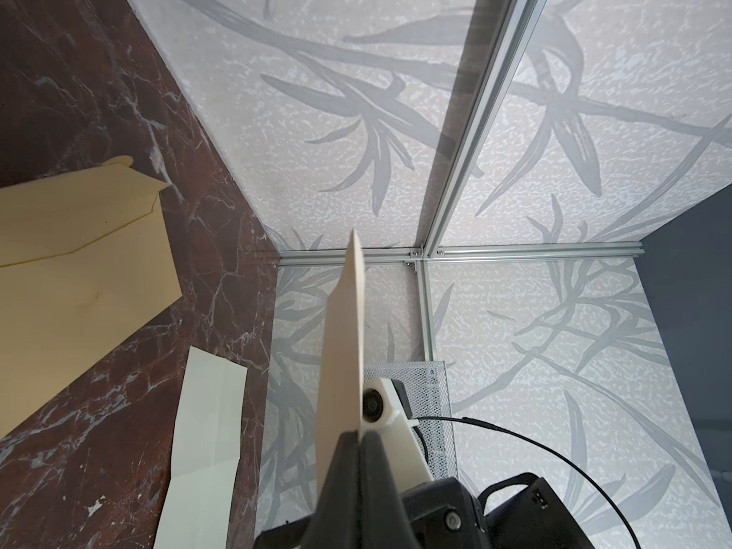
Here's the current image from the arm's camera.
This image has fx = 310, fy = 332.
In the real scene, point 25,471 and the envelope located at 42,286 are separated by 110 millimetres, point to point.
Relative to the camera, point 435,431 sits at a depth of 669 millimetres.
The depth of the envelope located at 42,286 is 201 millimetres.
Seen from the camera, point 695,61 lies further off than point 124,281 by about 127 millimetres.
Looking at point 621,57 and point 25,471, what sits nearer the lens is point 25,471.
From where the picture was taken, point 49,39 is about 208 millimetres away.
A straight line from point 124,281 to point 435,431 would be 624 millimetres long.
